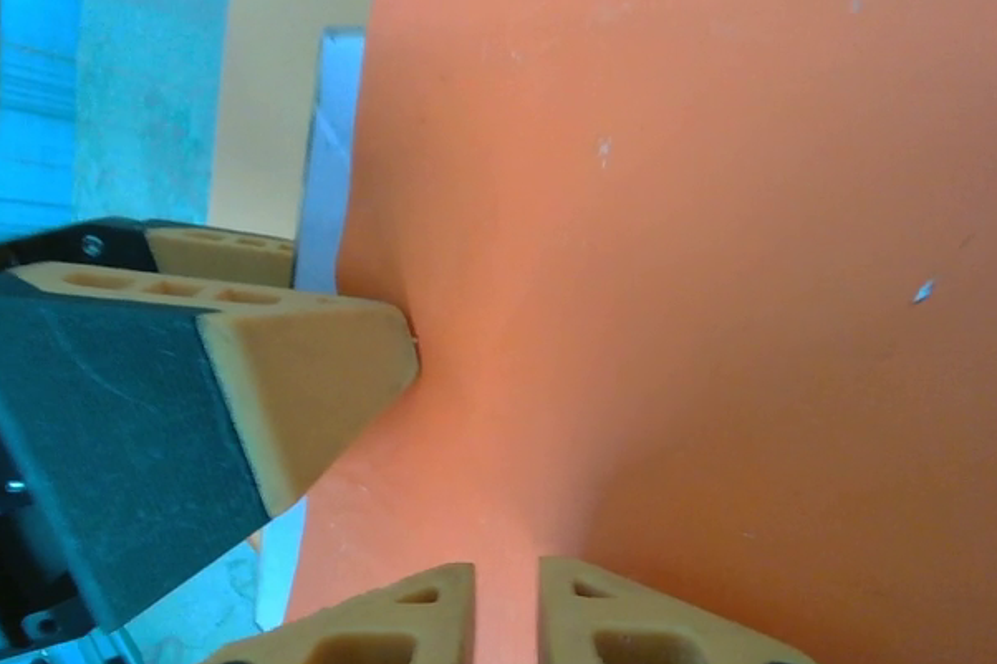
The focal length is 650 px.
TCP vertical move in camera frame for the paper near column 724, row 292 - up
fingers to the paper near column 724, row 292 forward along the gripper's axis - 0.8 cm
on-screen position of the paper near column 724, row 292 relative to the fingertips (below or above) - above
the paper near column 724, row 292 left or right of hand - right
